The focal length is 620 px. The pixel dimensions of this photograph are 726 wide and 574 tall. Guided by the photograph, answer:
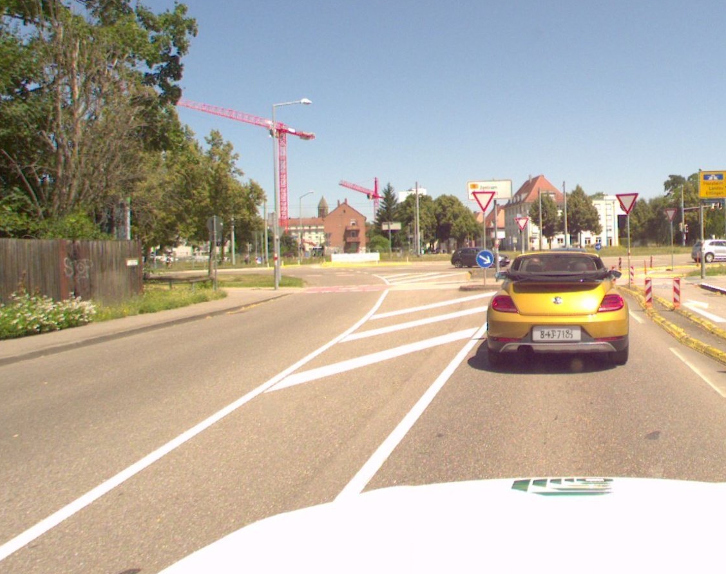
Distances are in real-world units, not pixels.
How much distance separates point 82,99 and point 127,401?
15.2 m

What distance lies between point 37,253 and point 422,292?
10.7 m

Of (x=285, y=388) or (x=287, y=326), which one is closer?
(x=285, y=388)

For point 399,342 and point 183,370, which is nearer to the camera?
point 183,370

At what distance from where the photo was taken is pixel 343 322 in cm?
1482

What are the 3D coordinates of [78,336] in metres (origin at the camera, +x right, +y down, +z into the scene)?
(-5.22, 0.90, 14.80)

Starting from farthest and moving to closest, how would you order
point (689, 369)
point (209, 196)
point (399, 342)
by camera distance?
1. point (209, 196)
2. point (399, 342)
3. point (689, 369)

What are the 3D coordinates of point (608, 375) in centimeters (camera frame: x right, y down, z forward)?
(278, 103, 673)

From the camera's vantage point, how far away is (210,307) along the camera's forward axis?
21090mm

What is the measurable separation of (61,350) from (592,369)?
1009 centimetres

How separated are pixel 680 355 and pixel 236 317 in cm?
1315

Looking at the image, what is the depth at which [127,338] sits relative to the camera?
15022 millimetres

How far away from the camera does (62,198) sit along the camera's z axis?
20.0m

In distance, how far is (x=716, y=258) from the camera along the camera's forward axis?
35.1 metres

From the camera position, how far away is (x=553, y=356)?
24.7 feet

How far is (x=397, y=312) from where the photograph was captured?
52.5 feet

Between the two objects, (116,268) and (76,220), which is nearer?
(76,220)

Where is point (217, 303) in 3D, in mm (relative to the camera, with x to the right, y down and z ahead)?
(-4243, 453, 22701)

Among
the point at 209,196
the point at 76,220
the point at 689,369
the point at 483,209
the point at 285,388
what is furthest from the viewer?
the point at 209,196

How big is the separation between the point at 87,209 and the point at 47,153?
8.39ft

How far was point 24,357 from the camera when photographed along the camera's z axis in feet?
42.0

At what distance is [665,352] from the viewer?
26.1 feet

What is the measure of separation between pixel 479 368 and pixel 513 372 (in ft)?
1.58
